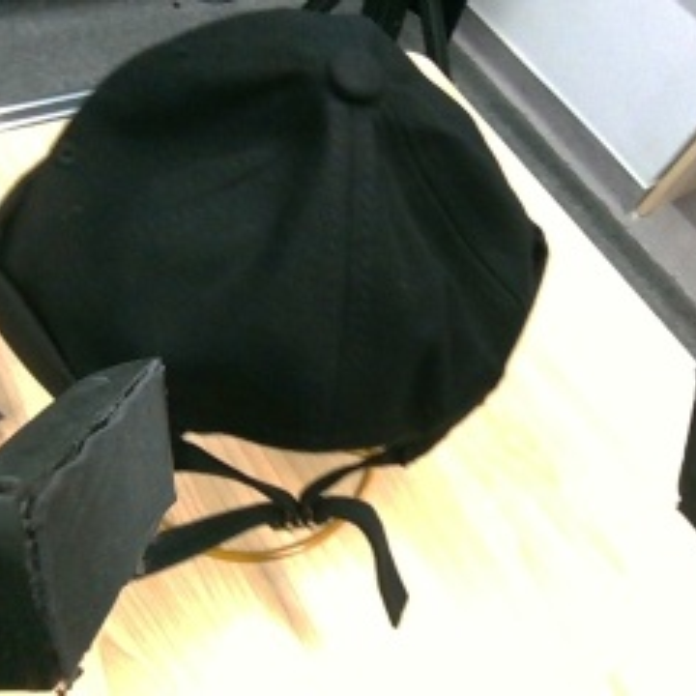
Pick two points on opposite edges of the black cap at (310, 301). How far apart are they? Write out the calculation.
Real size ≈ 16.1 cm
Endpoints: (95, 94), (444, 429)
Size in pixels = √((444 − 95)² + (429 − 94)²) = 484 px
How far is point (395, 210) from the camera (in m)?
0.179
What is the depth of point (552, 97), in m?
1.581
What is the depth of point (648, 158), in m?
1.458
